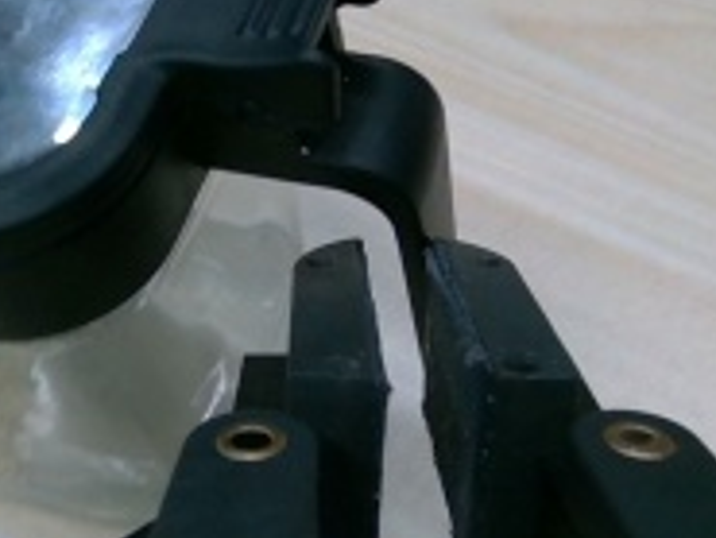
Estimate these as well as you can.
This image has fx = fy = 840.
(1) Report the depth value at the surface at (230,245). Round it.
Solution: 0.18 m
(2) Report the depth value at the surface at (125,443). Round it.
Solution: 0.15 m
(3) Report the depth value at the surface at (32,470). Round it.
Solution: 0.15 m
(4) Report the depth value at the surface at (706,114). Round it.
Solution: 0.20 m
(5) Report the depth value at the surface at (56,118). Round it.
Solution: 0.09 m
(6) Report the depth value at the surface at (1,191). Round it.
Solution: 0.09 m
